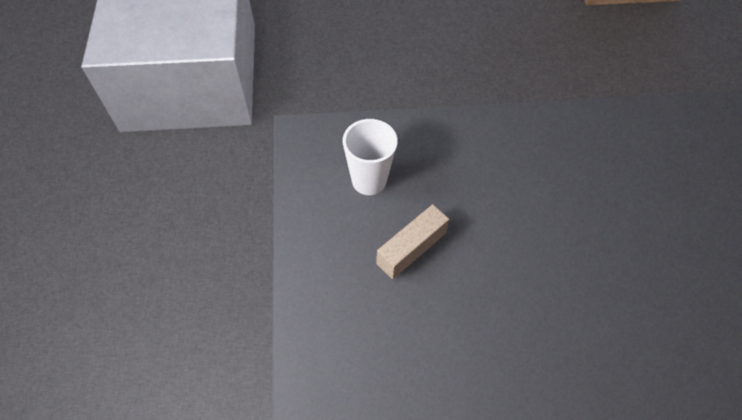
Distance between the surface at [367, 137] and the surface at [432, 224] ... 15cm
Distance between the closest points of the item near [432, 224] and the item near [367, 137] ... 8cm
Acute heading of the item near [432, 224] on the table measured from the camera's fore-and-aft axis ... 46 degrees
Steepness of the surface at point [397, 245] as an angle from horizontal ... 0 degrees
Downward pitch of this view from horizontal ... 60 degrees
